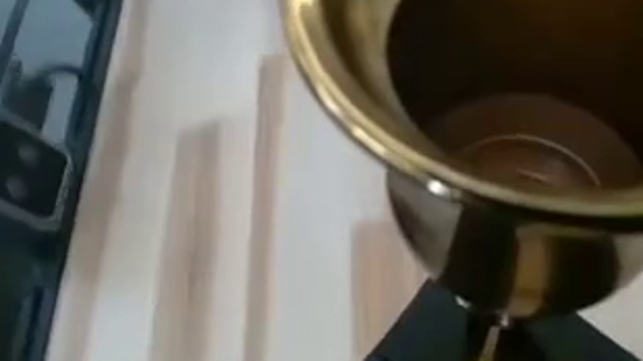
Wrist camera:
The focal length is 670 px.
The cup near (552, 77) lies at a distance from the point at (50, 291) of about 11 in.
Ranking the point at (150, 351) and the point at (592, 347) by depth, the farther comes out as the point at (150, 351).
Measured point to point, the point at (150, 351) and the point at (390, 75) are 8 in apart.
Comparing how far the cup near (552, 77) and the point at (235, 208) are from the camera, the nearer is the cup near (552, 77).
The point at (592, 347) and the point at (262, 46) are 10 in apart.
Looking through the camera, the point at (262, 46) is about 13 in away.
